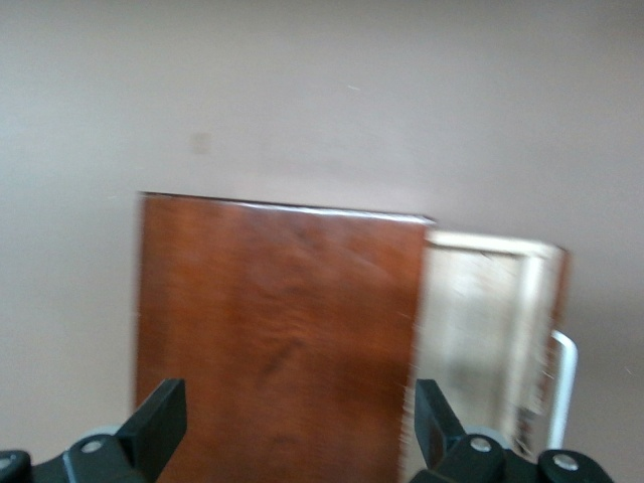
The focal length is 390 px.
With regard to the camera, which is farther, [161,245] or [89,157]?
[89,157]

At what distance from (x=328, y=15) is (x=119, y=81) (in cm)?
31.8

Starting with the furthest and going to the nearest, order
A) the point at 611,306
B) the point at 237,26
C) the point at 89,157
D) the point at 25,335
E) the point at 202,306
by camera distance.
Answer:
the point at 25,335
the point at 89,157
the point at 237,26
the point at 611,306
the point at 202,306

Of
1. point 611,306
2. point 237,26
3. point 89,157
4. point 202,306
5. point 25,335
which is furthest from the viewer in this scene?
point 25,335

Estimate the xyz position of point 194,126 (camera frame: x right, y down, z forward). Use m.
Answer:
(-0.185, -0.170, 0.552)

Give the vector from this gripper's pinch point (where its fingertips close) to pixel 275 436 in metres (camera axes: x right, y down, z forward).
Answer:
(-0.034, 0.107, 0.180)

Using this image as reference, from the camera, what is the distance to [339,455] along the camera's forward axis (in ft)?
1.099

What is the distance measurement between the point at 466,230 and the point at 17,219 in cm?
68.9

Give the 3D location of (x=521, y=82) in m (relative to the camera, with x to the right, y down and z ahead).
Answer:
(0.238, -0.199, 0.469)

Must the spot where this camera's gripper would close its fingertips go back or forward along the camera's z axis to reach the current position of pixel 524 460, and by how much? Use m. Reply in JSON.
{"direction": "back", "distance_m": 0.059}

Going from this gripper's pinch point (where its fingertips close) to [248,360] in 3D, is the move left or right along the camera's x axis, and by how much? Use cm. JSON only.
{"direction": "left", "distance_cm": 5.8}

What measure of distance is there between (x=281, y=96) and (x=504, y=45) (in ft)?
0.938

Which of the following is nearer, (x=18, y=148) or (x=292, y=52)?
(x=292, y=52)

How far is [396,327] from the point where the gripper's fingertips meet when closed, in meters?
0.168

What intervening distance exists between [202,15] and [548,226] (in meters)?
0.538

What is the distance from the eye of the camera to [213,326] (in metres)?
0.347

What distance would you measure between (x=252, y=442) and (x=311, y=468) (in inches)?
2.26

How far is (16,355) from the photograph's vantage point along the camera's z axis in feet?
2.123

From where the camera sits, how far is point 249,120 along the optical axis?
537mm

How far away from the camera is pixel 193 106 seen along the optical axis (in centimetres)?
55.0

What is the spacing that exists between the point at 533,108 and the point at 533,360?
0.988 ft

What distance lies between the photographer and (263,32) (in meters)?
0.523

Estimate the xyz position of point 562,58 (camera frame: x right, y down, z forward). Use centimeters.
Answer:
(28.2, -22.2, 45.8)

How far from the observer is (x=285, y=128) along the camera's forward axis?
20.82 inches

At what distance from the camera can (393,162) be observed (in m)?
0.506

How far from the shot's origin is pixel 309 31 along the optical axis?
512mm

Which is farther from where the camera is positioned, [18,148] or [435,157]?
[18,148]
